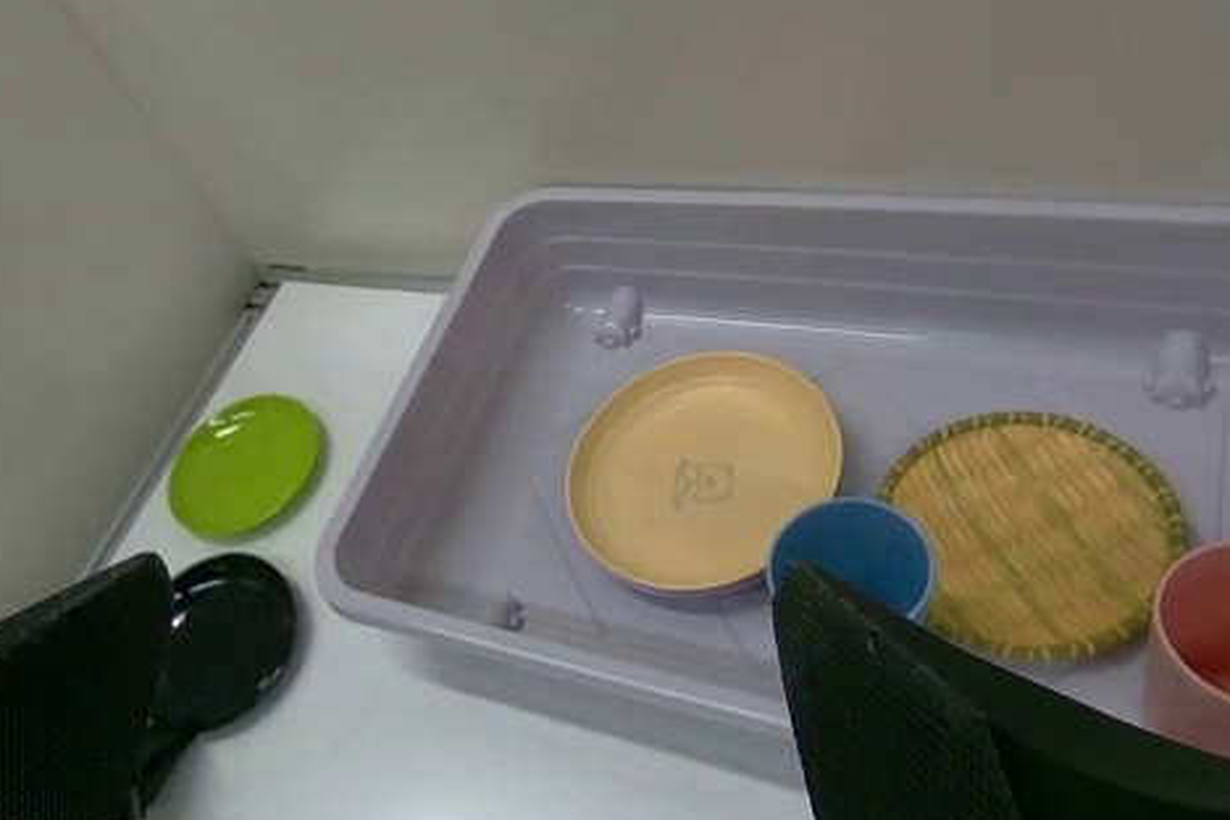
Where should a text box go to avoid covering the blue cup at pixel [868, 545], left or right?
left
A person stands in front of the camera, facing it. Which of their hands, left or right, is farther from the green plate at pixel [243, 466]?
left
